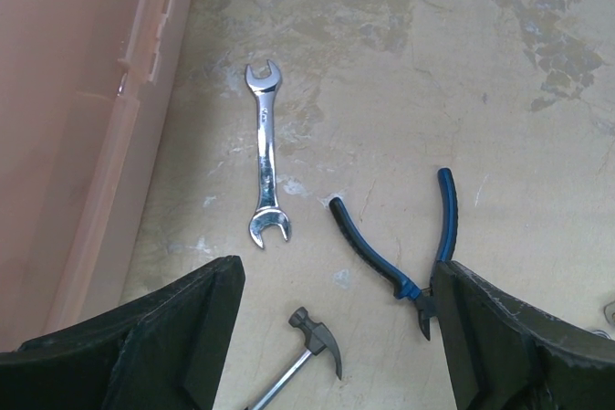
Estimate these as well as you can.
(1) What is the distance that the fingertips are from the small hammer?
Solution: 19.3 centimetres
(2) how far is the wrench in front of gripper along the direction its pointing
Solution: 13.8 centimetres
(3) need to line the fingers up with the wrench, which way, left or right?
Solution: left
